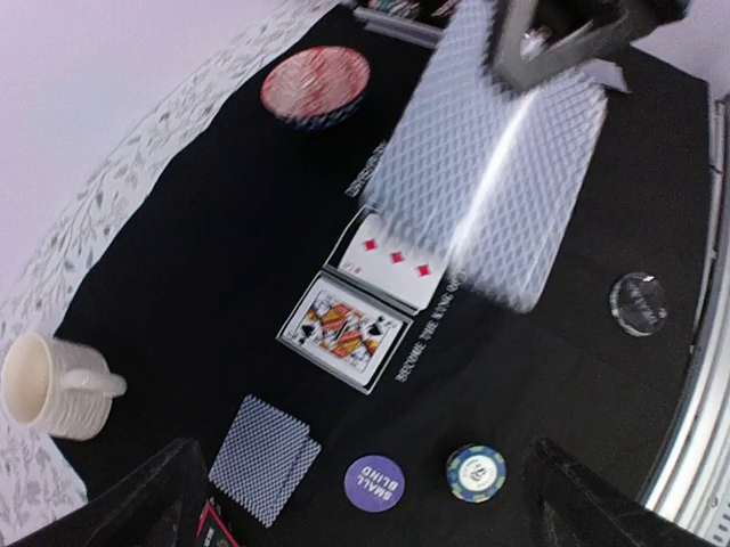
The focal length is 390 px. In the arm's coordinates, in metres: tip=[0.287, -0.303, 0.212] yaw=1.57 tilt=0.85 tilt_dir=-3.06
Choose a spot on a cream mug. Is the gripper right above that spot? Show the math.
Cream mug: at (59, 386)
Spot straight below the gripper: (388, 437)
Error right in the image ≈ -0.279 m
Error up in the image ≈ 0.017 m
Image right, in the arm's axes = (cos(yaw), sin(yaw)) = (cos(1.57), sin(1.57)) = (0.001, 1.000)
Image up, in the arm's axes = (-sin(yaw), cos(yaw)) = (-1.000, 0.001)
Move = error right × image right + error up × image up = -0.279 × (0.001, 1.000) + 0.017 × (-1.000, 0.001) = (-0.017, -0.279) m
Target = tip + move = (0.287, -0.303) + (-0.017, -0.279) = (0.270, -0.582) m
Length of the move = √((-0.017)² + (-0.279)²) = 0.280 m
Lined up (within 0.02 m)? 0.280 ≥ 0.02, so no
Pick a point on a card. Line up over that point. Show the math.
Card: at (396, 268)
Spot straight below the gripper: (388, 437)
Error right in the image ≈ 0.010 m
Error up in the image ≈ 0.143 m
Image right, in the arm's axes = (cos(yaw), sin(yaw)) = (cos(1.57), sin(1.57)) = (0.001, 1.000)
Image up, in the arm's axes = (-sin(yaw), cos(yaw)) = (-1.000, 0.001)
Move = error right × image right + error up × image up = 0.010 × (0.001, 1.000) + 0.143 × (-1.000, 0.001) = (-0.143, 0.010) m
Target = tip + move = (0.287, -0.303) + (-0.143, 0.010) = (0.144, -0.293) m
Length of the move = √((-0.143)² + 0.010²) = 0.143 m
Lined up before the move (within 0.02 m)? 0.143 ≥ 0.02, so no
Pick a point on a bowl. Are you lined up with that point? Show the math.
Bowl: at (313, 90)
Spot straight below the gripper: (388, 437)
Error right in the image ≈ -0.077 m
Error up in the image ≈ 0.372 m
Image right, in the arm's axes = (cos(yaw), sin(yaw)) = (cos(1.57), sin(1.57)) = (0.001, 1.000)
Image up, in the arm's axes = (-sin(yaw), cos(yaw)) = (-1.000, 0.001)
Move = error right × image right + error up × image up = -0.077 × (0.001, 1.000) + 0.372 × (-1.000, 0.001) = (-0.372, -0.077) m
Target = tip + move = (0.287, -0.303) + (-0.372, -0.077) = (-0.085, -0.380) m
Length of the move = √((-0.372)² + (-0.077)²) = 0.380 m
Lined up (within 0.02 m)? 0.380 ≥ 0.02, so no
